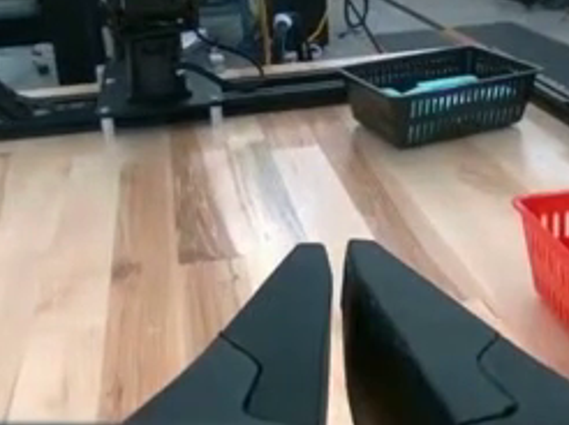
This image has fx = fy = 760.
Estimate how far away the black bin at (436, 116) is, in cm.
69.8
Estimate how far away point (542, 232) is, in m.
0.393
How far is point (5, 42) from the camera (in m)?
1.285
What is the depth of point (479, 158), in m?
0.636
